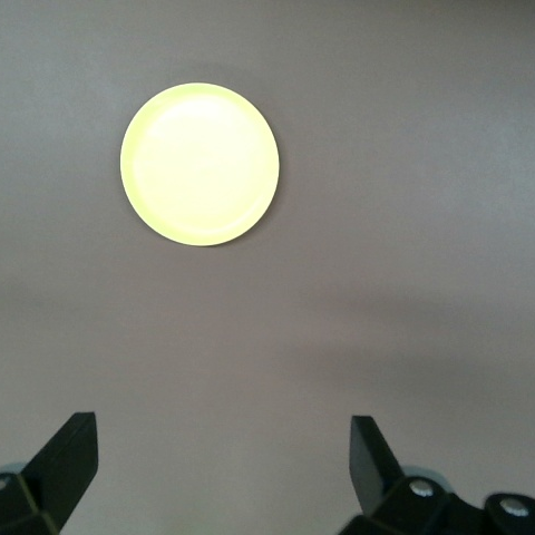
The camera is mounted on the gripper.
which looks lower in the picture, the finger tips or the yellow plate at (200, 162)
the finger tips
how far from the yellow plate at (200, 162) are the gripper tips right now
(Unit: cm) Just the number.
40.2
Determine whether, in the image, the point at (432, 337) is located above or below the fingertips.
above
